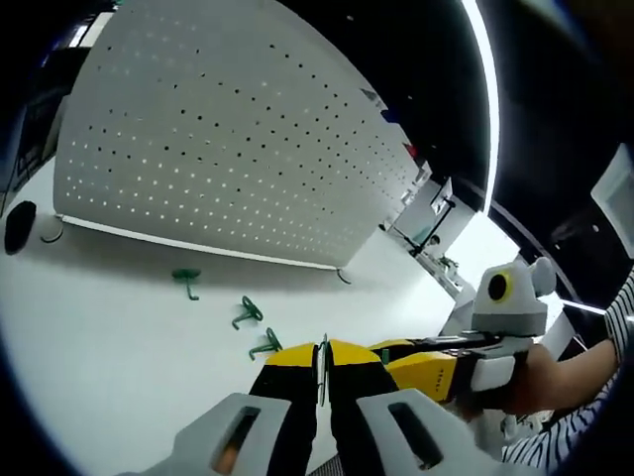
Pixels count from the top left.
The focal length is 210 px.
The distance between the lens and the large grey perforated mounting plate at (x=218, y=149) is 238 mm.
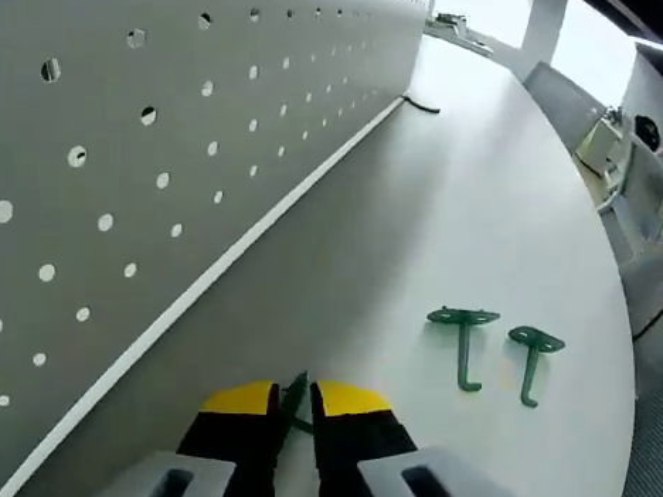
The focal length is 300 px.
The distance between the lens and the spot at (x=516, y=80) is 993 mm.
